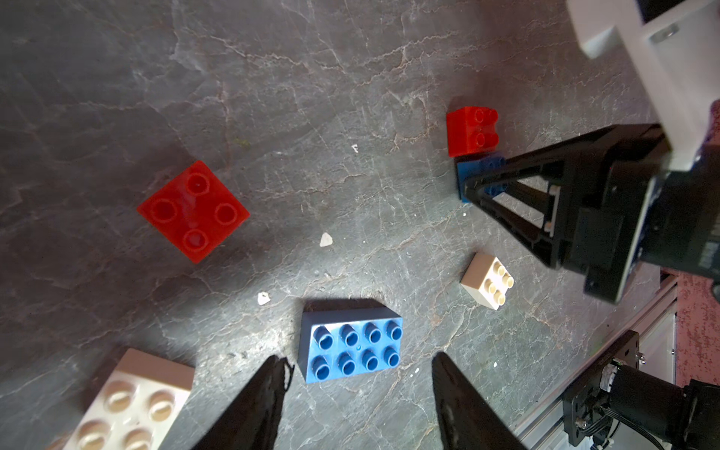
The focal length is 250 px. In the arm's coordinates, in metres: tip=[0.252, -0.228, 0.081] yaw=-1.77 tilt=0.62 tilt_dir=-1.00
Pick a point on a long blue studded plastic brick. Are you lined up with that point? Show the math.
Long blue studded plastic brick: pixel (348, 339)
Spot straight below the gripper: (306, 306)
Offset right in the picture ~ 0.021 m
Offset up in the picture ~ -0.018 m
Picture right, in the arm's axes = (cos(yaw), sin(yaw)) = (cos(-1.77), sin(-1.77)) = (-0.198, -0.980)
Picture up, in the arm's axes = (-sin(yaw), cos(yaw)) = (0.980, -0.198)
Move = offset right * picture right + offset up * picture up = 0.021 * (-0.198, -0.980) + (-0.018) * (0.980, -0.198) = (-0.022, -0.017) m
New position = tip + move = (0.252, -0.228) + (-0.022, -0.017) = (0.230, -0.245) m
Length of the move = sqrt((-0.022)**2 + (-0.017)**2) = 0.028 m
Lined up (within 0.02 m)? 0.028 >= 0.02, so no
